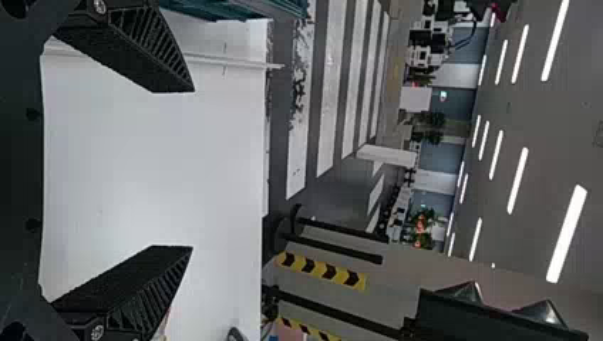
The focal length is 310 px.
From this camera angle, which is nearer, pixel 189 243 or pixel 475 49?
pixel 189 243

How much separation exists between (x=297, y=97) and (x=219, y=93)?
2.127 metres

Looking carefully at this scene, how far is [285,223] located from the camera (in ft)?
8.866

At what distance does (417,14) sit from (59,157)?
6870 mm

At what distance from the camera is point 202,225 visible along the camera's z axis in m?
0.542

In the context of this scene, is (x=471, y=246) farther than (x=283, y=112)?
Yes

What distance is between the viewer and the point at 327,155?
363.4 cm

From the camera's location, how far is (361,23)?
401.6cm

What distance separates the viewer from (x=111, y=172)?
0.369m

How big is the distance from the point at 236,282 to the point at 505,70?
9.749 metres

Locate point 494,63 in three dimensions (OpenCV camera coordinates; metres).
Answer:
(6.292, -3.469, 9.992)

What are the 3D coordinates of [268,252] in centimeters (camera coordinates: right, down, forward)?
(-27.8, 69.0, 255.5)

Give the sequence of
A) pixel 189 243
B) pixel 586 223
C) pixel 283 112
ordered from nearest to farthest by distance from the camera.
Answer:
pixel 189 243 < pixel 283 112 < pixel 586 223

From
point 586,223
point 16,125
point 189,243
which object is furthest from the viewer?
point 586,223

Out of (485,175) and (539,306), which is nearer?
(539,306)

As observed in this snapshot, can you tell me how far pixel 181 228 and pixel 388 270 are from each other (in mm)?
2480

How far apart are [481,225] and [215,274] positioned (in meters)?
8.507

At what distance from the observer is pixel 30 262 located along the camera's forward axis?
0.396ft

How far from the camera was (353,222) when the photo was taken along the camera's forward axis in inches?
225.26

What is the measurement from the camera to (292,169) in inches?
107.93

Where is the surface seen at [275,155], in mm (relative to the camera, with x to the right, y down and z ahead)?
(-204, -104, 2391)

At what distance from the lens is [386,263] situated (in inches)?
108.41

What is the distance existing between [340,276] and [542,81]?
5.200 metres
